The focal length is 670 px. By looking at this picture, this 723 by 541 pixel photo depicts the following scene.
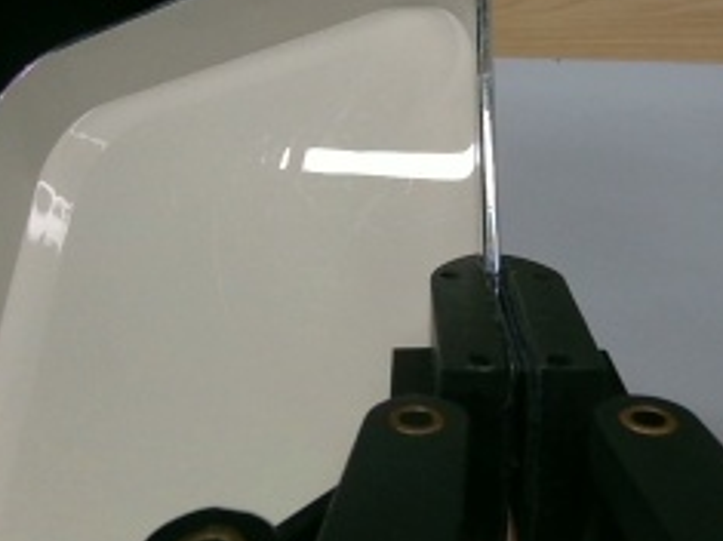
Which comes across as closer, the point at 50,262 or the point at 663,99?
the point at 50,262

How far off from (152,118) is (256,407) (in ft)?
0.344

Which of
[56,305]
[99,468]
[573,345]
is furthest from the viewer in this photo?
[56,305]

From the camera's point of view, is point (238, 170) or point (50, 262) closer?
point (238, 170)

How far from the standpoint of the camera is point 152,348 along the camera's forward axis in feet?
0.590

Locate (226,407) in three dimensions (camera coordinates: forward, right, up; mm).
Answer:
(160, -31, -32)

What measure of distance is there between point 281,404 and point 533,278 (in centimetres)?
7.3

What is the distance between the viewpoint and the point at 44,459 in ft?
0.611

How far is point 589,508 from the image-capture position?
7.3cm

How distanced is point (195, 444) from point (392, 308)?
0.195ft

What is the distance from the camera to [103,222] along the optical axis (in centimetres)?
20.7

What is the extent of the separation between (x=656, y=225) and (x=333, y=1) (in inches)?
5.93

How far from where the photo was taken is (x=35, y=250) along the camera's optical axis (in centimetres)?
21.6

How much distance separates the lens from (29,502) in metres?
0.184

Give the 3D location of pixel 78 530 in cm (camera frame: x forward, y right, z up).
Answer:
(17.2, -6.9, -6.4)

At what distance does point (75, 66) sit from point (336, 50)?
8.6 cm

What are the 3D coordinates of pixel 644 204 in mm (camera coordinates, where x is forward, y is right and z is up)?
(257, 113, 27)

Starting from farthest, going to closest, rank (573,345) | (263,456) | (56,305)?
(56,305) > (263,456) > (573,345)

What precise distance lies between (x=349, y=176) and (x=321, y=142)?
0.015m

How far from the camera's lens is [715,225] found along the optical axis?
0.780ft

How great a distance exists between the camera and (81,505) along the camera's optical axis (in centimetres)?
17.4

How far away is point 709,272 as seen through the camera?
0.228m

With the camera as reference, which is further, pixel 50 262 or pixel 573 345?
pixel 50 262
